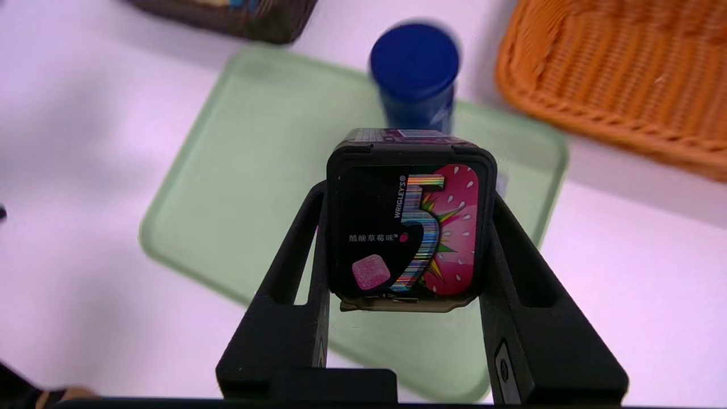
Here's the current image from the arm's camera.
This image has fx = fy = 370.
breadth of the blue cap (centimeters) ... 4.6
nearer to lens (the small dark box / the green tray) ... small dark box
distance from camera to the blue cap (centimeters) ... 19.3
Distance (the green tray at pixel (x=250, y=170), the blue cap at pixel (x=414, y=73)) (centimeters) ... 25.6
